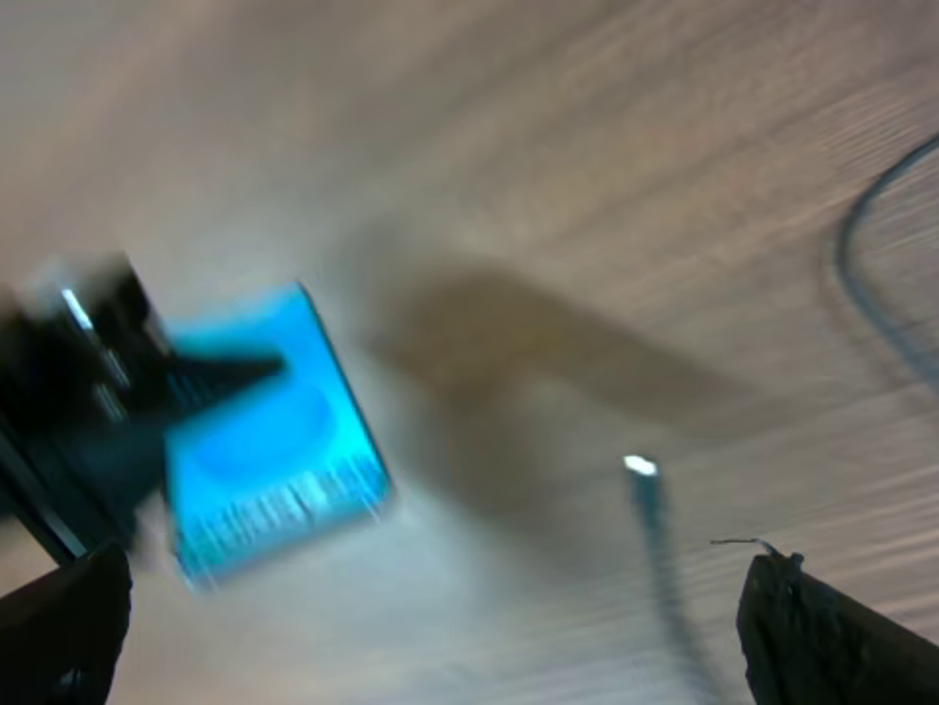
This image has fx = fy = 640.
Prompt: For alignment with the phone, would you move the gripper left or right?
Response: Left.

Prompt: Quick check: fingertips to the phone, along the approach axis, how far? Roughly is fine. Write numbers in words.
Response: One hundred one millimetres.

